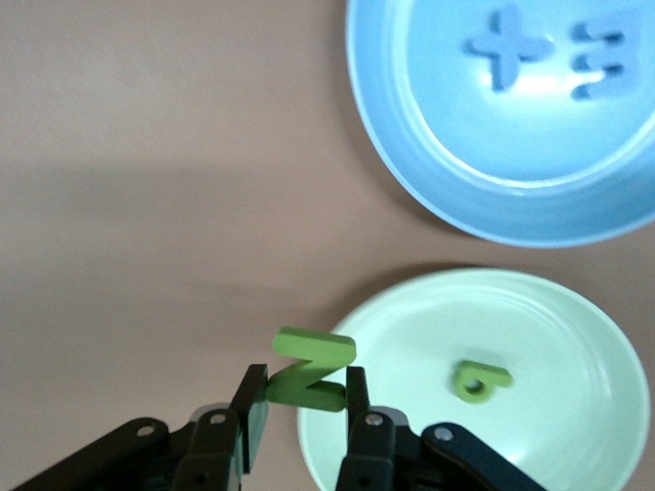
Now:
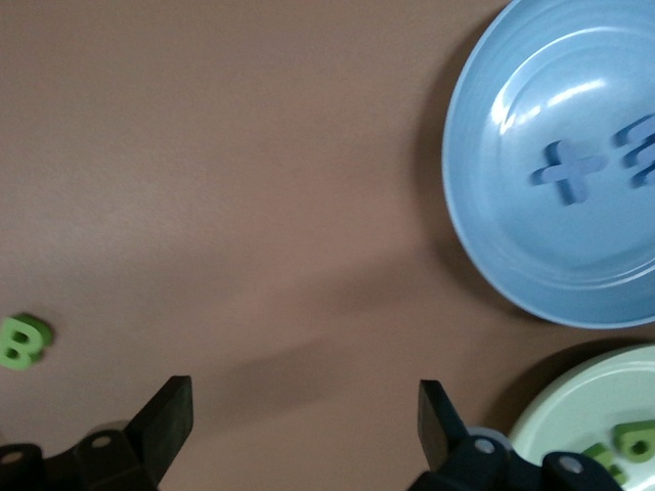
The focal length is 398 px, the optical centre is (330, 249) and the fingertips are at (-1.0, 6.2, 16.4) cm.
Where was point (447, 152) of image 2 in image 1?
out of view
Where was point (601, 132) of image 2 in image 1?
[560, 11]
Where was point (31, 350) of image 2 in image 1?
out of view
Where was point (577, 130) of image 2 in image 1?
[535, 0]
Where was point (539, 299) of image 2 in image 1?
[432, 190]
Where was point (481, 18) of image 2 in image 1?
out of view
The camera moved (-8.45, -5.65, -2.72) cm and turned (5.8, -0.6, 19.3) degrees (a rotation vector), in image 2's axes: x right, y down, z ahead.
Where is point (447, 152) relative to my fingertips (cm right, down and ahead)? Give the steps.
In image 1: out of view, so can't triangulate
Depth ≈ 20.6 cm
Right of the camera = (x − centre x) × depth ÷ focal length = (447 − 330) × 20.6 ÷ 398 = 6.1 cm
Down from the camera = (y − centre y) × depth ÷ focal length = (152 − 249) × 20.6 ÷ 398 = -5.0 cm
From the fingertips = (right, down, depth) − fingertips = (6.1, -5.0, 20.6) − (-1.0, 6.2, 16.4) = (7.1, -11.2, 4.2) cm
Between the fingers? no
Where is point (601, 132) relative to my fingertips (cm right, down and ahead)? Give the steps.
In image 1: (560, 11)
Lens distortion: small
Without the rotation = (560, 11) rotated by (-5.8, 0.6, -19.3) degrees = (471, 3)
Parallax in x = 471 − 601 = -130 px
Pixels from centre = 471 − 330 = 141 px
Depth = (focal length × move right − pixels from centre × move ahead) ÷ parallax = (398 × (-8.45) − 141 × (-2.72)) ÷ (-130) = (-3363.1 − (-383.52)) ÷ (-130) = -2979.58 ÷ (-130) = 22.9 cm
Right of the camera ≈ 15.8 cm
Down from the camera ≈ -6.9 cm
From the fingertips = (right, down, depth) − fingertips = (15.8, -6.9, 22.9) − (-1.0, 6.2, 16.4) = (16.8, -13.1, 6.5) cm
Between the fingers? no
